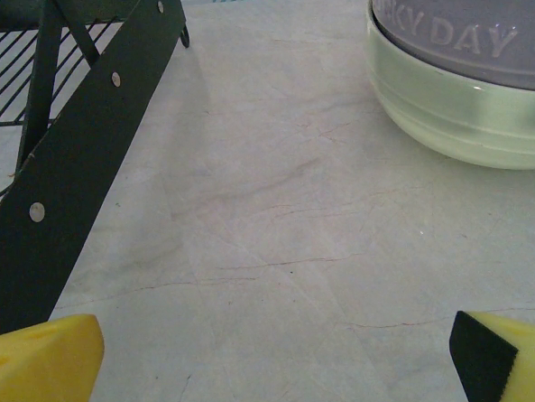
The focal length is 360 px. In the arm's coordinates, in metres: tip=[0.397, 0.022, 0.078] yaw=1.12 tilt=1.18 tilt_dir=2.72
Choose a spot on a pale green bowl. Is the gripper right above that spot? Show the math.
Pale green bowl: pixel (456, 116)
Where the gripper would land: (291, 391)
Offset right in the image: about 0.081 m
Offset up in the image: about 0.095 m
Image right, in the arm's axes = (cos(yaw), sin(yaw)) = (cos(1.12), sin(1.12)) = (0.436, 0.900)
Image up, in the arm's axes = (-sin(yaw), cos(yaw)) = (-0.900, 0.436)
Move = offset right * image right + offset up * image up = 0.081 * (0.436, 0.900) + 0.095 * (-0.900, 0.436) = (-0.050, 0.114) m
Goal = tip + move = (0.397, 0.022) + (-0.050, 0.114) = (0.347, 0.136) m
Distance to move = sqrt((-0.050)^2 + 0.114^2) = 0.124 m
Lined up (within 0.02 m)? 0.124 >= 0.02, so no
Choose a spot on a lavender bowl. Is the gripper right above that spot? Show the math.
Lavender bowl: pixel (474, 25)
Where the gripper would land: (291, 391)
Offset right in the image: about 0.077 m
Offset up in the image: about 0.097 m
Image right, in the arm's axes = (cos(yaw), sin(yaw)) = (cos(1.12), sin(1.12)) = (0.436, 0.900)
Image up, in the arm's axes = (-sin(yaw), cos(yaw)) = (-0.900, 0.436)
Move = offset right * image right + offset up * image up = 0.077 * (0.436, 0.900) + 0.097 * (-0.900, 0.436) = (-0.054, 0.112) m
Goal = tip + move = (0.397, 0.022) + (-0.054, 0.112) = (0.343, 0.134) m
Distance to move = sqrt((-0.054)^2 + 0.112^2) = 0.124 m
Lined up (within 0.02 m)? 0.124 >= 0.02, so no
